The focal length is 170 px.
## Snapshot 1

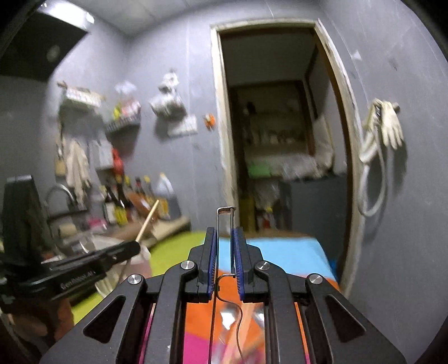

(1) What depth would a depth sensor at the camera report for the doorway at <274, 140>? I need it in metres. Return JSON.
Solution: {"value_m": 1.99}
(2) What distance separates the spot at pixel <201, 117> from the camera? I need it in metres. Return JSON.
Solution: {"value_m": 0.85}
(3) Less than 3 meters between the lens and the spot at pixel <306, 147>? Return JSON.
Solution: {"value": true}
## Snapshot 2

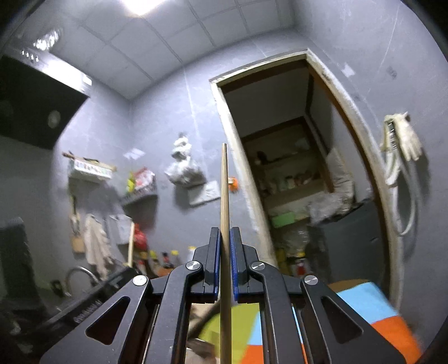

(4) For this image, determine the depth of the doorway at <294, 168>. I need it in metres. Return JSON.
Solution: {"value_m": 1.98}
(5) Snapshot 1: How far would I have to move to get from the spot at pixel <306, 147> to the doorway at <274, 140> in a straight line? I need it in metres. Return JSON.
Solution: {"value_m": 0.41}
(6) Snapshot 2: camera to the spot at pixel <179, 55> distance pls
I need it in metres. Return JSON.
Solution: {"value_m": 1.02}
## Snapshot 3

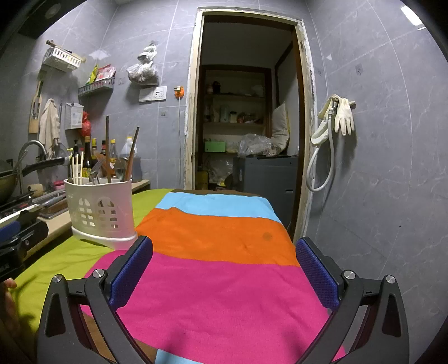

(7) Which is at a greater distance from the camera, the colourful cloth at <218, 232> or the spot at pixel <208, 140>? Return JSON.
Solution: {"value": "spot at pixel <208, 140>"}
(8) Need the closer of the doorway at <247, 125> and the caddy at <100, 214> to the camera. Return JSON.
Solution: {"value": "caddy"}
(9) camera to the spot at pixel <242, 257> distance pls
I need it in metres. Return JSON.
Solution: {"value_m": 0.28}
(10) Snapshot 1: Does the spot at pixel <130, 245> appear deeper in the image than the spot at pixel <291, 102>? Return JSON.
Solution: {"value": false}
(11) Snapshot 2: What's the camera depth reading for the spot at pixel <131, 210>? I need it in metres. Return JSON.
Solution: {"value_m": 1.02}
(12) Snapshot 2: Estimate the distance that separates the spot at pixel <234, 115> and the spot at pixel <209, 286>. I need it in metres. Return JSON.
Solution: {"value_m": 1.86}
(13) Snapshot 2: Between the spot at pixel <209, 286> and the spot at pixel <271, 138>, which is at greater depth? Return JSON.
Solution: {"value": "spot at pixel <271, 138>"}
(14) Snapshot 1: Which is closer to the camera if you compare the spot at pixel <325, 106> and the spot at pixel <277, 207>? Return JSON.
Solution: {"value": "spot at pixel <325, 106>"}
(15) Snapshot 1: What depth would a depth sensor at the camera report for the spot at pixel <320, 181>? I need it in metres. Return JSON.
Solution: {"value_m": 1.08}
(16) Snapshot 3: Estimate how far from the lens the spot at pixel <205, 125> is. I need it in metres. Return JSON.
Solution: {"value_m": 2.12}
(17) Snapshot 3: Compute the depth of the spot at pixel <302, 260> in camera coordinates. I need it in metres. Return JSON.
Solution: {"value_m": 0.10}
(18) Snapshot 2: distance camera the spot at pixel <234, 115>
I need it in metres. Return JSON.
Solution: {"value_m": 1.74}
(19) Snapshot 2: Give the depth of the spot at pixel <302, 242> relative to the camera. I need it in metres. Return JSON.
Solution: {"value_m": 1.75}
